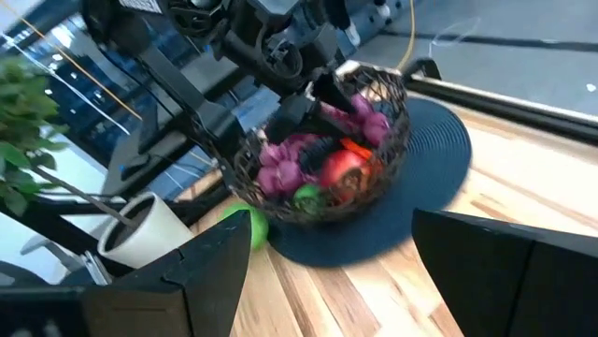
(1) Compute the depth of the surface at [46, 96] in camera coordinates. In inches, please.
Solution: I'd estimate 16.7 in.
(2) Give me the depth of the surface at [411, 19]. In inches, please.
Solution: It's 116.4 in away.
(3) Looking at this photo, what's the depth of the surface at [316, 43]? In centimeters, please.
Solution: About 38.9 cm.
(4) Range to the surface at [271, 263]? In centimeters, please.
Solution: Estimated at 48.0 cm.
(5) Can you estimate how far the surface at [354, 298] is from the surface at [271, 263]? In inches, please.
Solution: 6.3 in
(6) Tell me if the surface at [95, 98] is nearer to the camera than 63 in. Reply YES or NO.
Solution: NO
